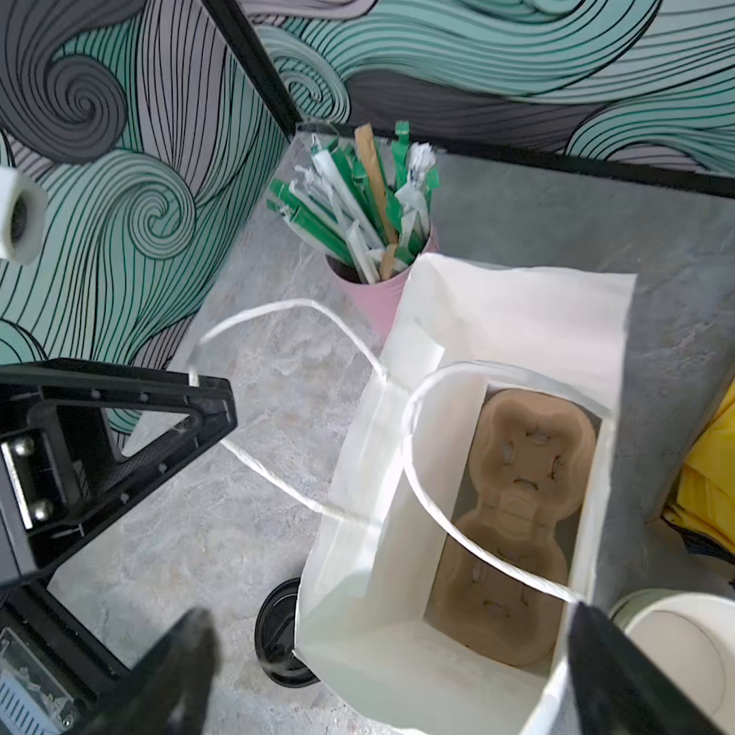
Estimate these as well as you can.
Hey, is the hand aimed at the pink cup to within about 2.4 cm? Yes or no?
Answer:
No
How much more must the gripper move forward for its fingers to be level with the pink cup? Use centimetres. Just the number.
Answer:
35.2
